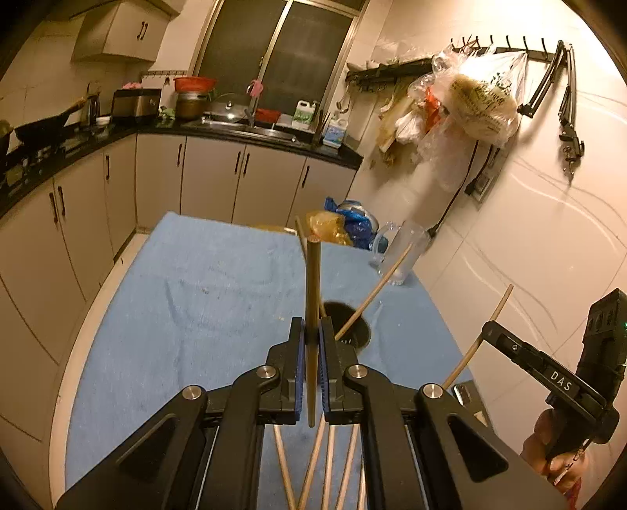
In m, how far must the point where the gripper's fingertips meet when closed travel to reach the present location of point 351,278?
0.429

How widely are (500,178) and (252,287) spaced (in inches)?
27.93

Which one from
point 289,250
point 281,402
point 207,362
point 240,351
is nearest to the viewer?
point 281,402

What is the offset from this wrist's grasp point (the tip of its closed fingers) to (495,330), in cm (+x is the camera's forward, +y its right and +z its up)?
(3.1, 16.3, -2.6)

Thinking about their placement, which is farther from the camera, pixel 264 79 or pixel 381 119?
pixel 264 79

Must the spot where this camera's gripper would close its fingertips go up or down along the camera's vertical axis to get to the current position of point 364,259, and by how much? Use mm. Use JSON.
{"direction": "up", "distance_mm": 40}

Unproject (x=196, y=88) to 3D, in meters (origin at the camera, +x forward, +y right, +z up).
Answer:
(1.154, -0.767, 1.147)

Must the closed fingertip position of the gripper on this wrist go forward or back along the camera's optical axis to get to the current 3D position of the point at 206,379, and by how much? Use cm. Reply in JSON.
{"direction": "forward", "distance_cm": 13.5}

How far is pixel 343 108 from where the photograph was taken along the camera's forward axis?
151.8cm

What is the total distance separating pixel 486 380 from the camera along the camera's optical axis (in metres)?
0.457

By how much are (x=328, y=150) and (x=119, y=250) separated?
1.513 metres

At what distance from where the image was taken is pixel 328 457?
22.4 centimetres

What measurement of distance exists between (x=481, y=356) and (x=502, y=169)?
52.8 cm

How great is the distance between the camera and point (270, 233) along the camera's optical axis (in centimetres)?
59.2

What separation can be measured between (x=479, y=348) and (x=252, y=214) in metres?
1.402

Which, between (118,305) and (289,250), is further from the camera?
(289,250)

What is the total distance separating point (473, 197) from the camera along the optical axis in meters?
0.600

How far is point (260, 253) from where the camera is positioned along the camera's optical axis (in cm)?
51.4

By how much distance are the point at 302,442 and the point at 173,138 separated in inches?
58.37

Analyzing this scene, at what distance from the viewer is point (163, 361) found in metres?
0.257

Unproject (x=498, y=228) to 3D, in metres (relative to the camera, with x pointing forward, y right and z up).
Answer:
(0.514, 0.513, 0.093)

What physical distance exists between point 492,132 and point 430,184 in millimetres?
376

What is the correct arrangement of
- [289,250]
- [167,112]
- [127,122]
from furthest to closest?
[167,112], [127,122], [289,250]

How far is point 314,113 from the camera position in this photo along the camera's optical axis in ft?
5.330

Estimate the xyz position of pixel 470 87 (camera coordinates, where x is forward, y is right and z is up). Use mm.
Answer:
(383, 394, 435)

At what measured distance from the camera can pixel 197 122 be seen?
1.292m

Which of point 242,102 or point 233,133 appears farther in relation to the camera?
point 242,102
